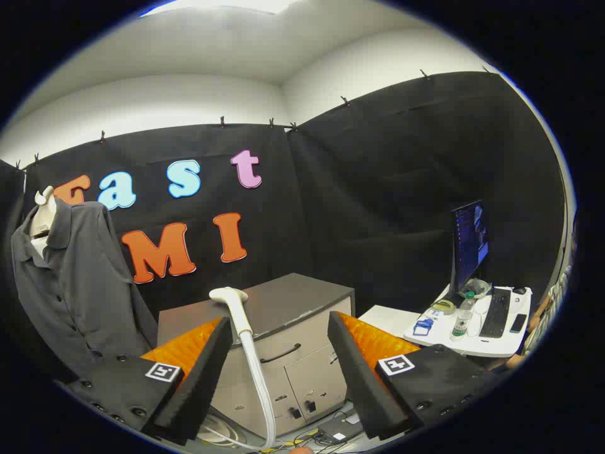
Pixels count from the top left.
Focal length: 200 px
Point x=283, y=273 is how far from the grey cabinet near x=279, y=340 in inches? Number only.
36.6
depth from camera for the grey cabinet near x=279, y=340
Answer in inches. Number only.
15.2
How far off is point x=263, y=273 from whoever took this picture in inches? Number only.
48.5
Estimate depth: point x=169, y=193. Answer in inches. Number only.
35.9
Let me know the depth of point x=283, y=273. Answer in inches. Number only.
51.6
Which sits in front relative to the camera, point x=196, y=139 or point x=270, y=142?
point x=196, y=139
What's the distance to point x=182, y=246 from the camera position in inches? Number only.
37.4
